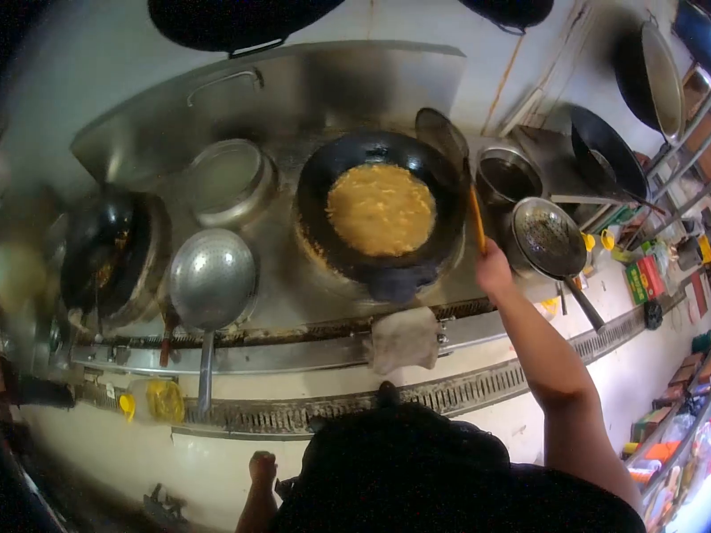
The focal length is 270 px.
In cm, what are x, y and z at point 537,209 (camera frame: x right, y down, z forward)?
(56.9, -18.1, 71.0)

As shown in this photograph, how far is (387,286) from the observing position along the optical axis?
71.8 cm

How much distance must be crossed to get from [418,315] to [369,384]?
35.03 inches

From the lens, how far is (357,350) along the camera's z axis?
0.664 meters

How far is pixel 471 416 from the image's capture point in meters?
1.207

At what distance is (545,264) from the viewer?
64.1cm

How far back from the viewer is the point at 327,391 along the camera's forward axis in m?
1.305

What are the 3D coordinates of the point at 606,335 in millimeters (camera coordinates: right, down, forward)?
(1851, 534, 1340)

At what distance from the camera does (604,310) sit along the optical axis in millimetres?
1416

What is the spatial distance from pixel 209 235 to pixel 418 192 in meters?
0.643

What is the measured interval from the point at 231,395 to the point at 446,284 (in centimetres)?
123.8

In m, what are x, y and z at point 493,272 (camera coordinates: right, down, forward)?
(0.243, 0.011, 0.441)

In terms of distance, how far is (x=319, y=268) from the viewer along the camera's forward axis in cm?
73.1

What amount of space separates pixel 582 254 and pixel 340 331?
0.758 metres

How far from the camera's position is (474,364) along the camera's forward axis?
1353mm

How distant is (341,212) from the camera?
74.6cm
